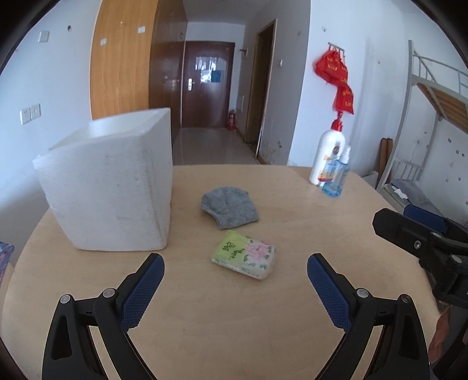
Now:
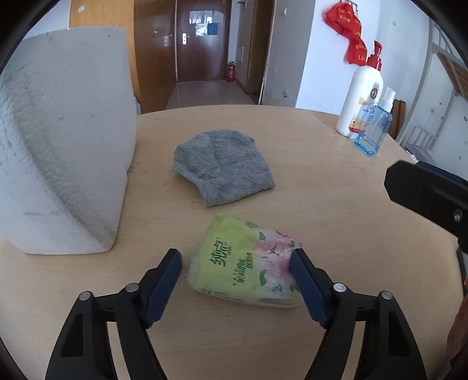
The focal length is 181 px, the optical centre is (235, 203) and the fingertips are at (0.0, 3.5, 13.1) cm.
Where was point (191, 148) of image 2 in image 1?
[211, 196]
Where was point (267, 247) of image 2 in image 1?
[254, 247]
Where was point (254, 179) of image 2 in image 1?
[247, 215]
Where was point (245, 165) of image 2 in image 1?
[242, 208]
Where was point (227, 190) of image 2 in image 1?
[232, 221]
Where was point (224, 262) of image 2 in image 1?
[231, 252]
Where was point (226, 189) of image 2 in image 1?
[231, 220]
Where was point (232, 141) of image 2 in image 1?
[235, 194]
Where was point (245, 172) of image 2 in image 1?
[242, 212]
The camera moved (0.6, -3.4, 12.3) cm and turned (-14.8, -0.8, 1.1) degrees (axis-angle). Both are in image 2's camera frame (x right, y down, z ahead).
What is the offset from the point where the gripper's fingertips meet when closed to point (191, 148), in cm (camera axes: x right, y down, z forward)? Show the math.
Same point in image 1: (211, 196)
Lens distortion: too large to triangulate
Depth by eye ≈ 15.7 cm
Right of the camera ≈ -4.1 cm
Down from the camera ≈ -5.1 cm
Offset = (right, down, depth) − fingertips = (-4.1, -5.1, 15.7) − (0.0, 3.5, 13.1) = (-4.1, -8.6, 2.6) cm
Between the fingers? no
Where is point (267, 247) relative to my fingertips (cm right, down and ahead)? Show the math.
Same point in image 1: (254, 247)
Lens distortion: small
Without the rotation = (254, 247) rotated by (14.8, 0.8, -1.1) degrees = (256, 199)
Shift in y = 199 − 247 = -48 px
Pixels from centre = 199 − 203 = -4 px
Depth = (focal length × move down − pixels from centre × move ahead) ÷ shift = (181 × (-3.4) − (-4) × 12.3) ÷ (-48) = (-615.4 − (-49.2)) ÷ (-48) = -566.2 ÷ (-48) = 11.8 cm
Right of the camera ≈ 2.2 cm
Down from the camera ≈ 3.0 cm
Offset = (right, down, depth) − fingertips = (2.2, 3.0, 11.8) − (0.0, 3.5, 13.1) = (2.2, -0.5, -1.3) cm
Between the fingers? maybe
